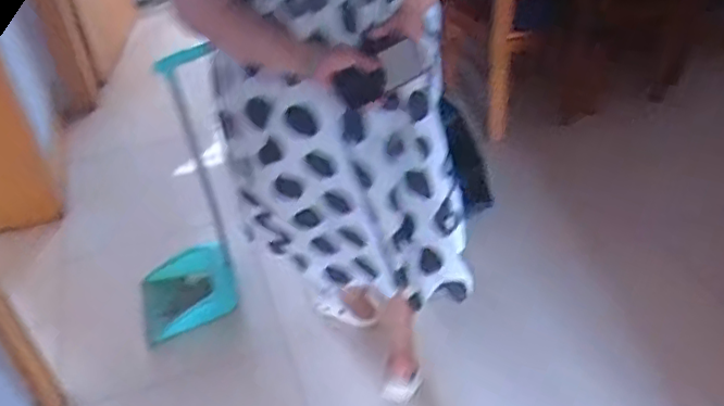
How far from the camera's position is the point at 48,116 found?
2176 millimetres

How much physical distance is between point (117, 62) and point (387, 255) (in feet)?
5.565

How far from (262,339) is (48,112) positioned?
43.43 inches

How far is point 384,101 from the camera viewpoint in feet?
3.746

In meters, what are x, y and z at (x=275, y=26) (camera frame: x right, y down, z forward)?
(-0.133, -0.271, 1.015)

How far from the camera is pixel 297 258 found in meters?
1.465

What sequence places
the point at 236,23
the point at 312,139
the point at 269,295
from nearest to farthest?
the point at 236,23 → the point at 312,139 → the point at 269,295

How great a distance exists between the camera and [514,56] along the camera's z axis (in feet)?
7.697

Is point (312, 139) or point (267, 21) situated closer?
point (267, 21)

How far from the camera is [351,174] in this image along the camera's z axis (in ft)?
3.933

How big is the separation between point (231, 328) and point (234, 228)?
0.882ft

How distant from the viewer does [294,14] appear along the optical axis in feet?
3.315

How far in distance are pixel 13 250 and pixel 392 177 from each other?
4.776 ft

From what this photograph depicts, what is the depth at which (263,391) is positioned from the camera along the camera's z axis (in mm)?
1667

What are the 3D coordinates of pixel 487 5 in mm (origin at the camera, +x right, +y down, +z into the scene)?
(392, -616, 2067)

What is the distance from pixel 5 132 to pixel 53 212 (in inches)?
11.36

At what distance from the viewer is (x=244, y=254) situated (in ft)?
6.008

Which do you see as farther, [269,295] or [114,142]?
[114,142]

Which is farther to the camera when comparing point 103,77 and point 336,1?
point 103,77

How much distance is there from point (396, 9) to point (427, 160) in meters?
0.332

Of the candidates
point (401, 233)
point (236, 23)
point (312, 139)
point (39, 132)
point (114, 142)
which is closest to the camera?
point (236, 23)

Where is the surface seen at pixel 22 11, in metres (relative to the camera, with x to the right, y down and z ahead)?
(-1.089, -0.615, 2.121)

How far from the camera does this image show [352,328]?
177.7cm
